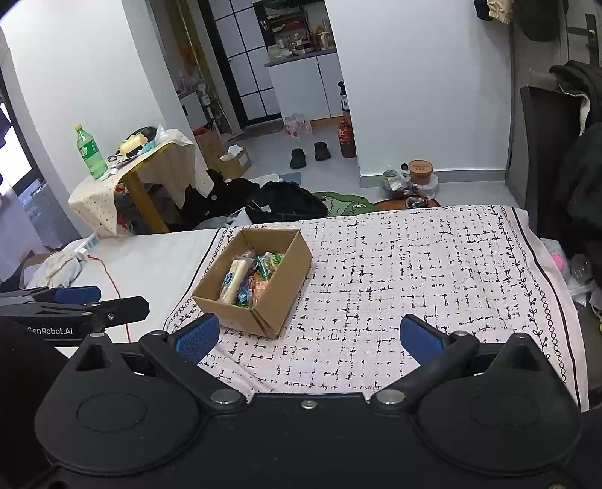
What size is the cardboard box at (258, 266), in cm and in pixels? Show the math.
Physical size ≈ 22.4 cm
Endpoints: (228, 327), (277, 229)
Apparent size = √((277 − 228)² + (327 − 229)²) = 110 px
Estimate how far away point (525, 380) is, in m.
0.05
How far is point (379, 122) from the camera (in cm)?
137.7
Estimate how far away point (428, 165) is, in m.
1.38
